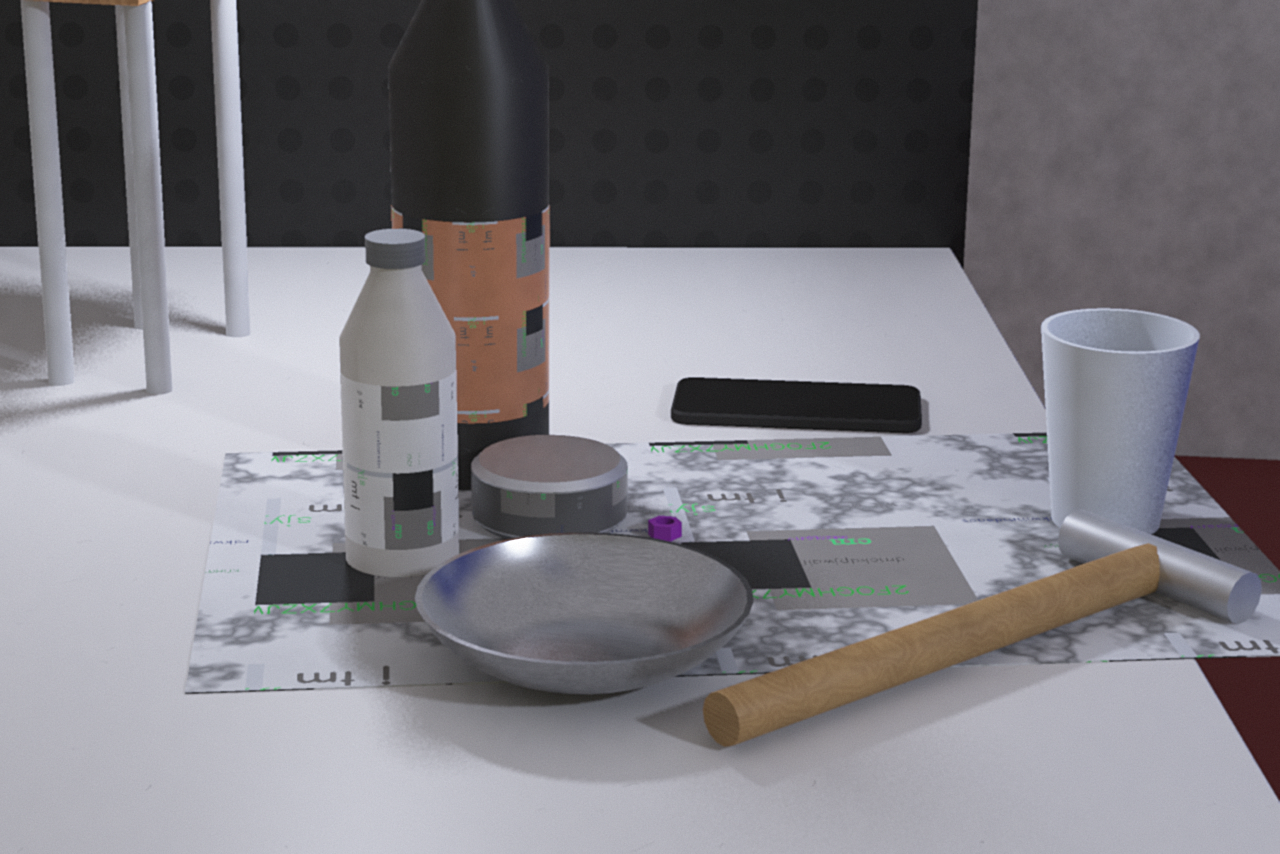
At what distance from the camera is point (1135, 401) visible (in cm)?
127.4

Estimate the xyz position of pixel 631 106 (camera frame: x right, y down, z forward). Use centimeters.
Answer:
(-0.6, -24.3, 184.8)

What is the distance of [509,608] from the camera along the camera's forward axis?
1.19m

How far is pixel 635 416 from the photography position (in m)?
1.50

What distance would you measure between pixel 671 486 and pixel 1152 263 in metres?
2.74

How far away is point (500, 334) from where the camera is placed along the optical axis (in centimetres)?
134.6

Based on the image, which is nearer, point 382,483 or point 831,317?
point 382,483

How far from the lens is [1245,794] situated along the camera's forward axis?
40.76 inches

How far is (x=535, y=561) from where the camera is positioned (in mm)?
1210

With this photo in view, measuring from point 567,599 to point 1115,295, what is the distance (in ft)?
9.62

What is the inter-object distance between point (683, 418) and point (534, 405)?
13.8cm

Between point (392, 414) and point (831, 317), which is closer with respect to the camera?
point (392, 414)

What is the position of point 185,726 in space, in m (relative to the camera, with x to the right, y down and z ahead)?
(-0.203, 0.134, 1.087)

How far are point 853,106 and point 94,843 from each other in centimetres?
103.5

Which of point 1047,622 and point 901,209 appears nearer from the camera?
point 1047,622

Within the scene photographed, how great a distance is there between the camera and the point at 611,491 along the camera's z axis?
4.265 ft

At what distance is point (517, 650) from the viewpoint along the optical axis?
115.6 cm
